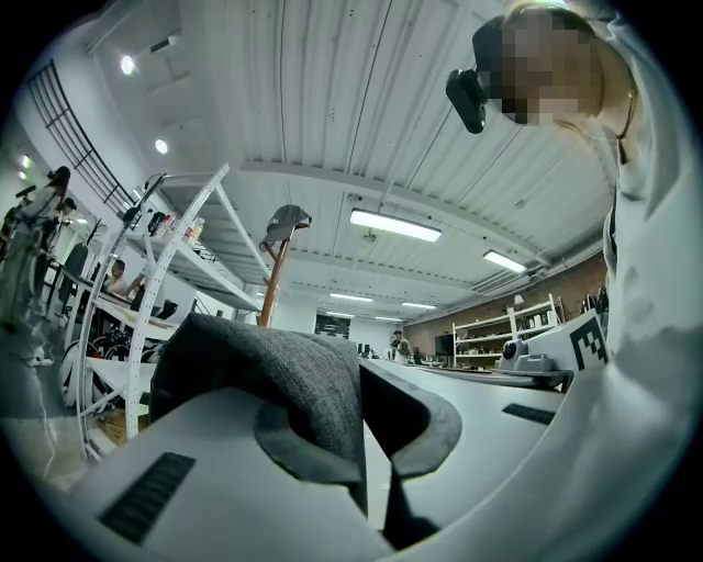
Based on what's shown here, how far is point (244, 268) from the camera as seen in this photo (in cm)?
186.2

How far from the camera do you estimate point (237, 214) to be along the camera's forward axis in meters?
2.375

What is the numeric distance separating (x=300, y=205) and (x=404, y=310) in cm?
432.6

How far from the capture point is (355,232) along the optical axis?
2667 mm

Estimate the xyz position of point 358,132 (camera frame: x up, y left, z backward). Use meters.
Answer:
(1.392, -0.069, -1.253)

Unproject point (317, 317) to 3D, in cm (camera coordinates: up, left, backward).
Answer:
(-118.1, 103.5, -502.8)

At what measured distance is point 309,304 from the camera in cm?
503.6

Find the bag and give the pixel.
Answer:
(275, 373)

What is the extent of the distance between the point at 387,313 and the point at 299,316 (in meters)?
2.748

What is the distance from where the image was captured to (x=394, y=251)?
309.8cm

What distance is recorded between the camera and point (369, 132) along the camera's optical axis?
124.7 cm

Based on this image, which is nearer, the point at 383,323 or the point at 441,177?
the point at 441,177

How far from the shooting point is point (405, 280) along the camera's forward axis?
394.8 centimetres

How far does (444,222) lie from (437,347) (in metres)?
4.588

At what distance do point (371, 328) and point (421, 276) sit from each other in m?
2.445

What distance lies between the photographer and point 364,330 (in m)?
5.158

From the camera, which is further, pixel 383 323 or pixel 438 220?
pixel 383 323

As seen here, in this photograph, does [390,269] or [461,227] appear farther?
[390,269]
